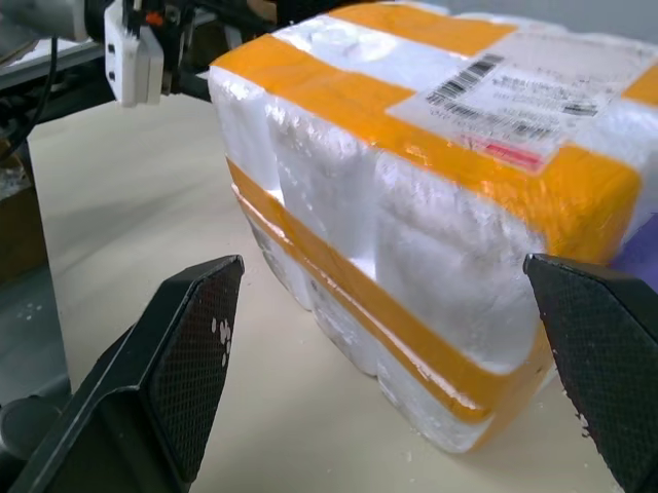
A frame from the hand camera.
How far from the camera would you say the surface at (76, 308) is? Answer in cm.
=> 38.4 centimetres, roughly.
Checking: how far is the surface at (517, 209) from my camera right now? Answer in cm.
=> 11.0 centimetres from the camera.
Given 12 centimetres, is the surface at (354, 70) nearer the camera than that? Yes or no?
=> No.
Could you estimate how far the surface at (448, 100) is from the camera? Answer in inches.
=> Close to 6.1 inches.
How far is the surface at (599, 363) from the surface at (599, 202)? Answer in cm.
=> 5.6 centimetres or so.
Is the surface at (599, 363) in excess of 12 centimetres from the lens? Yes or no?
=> No.
